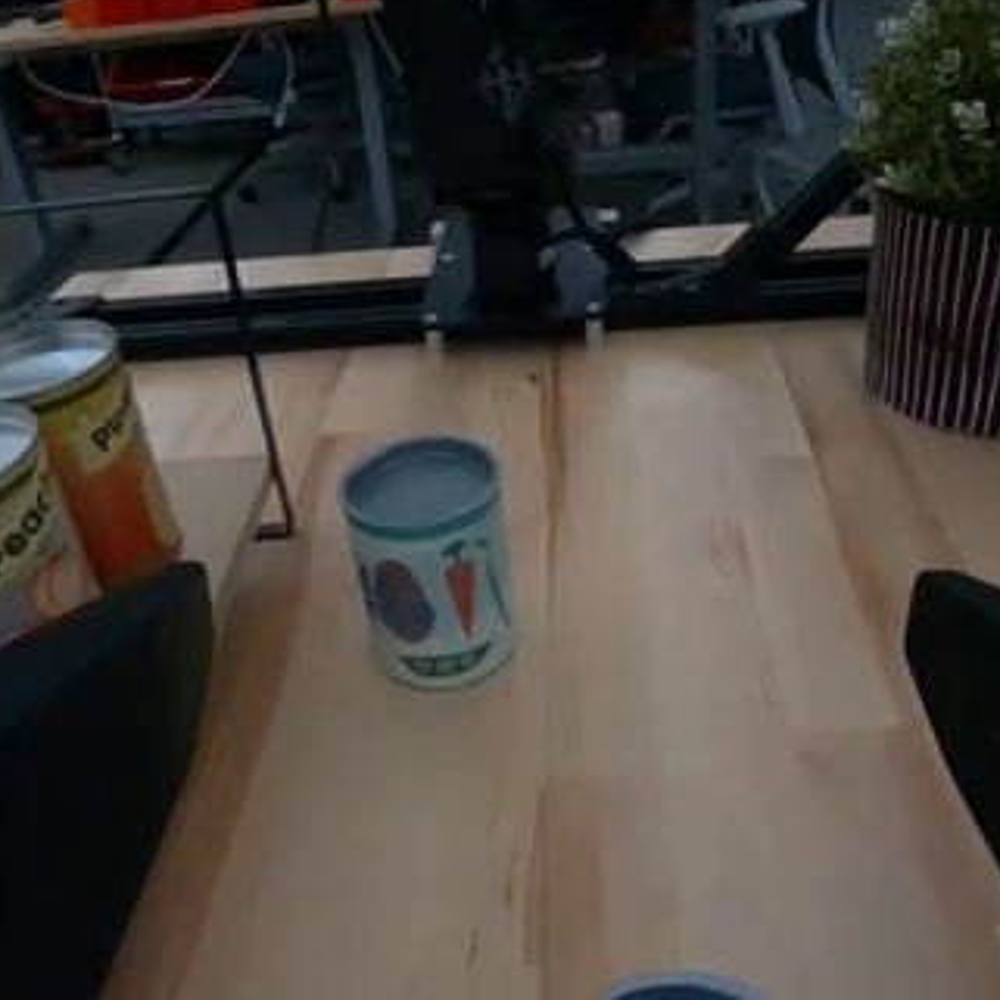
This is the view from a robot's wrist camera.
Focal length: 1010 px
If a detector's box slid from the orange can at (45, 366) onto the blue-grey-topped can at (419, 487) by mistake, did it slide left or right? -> Right
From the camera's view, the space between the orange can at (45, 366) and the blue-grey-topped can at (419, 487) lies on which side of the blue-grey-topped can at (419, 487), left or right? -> Left
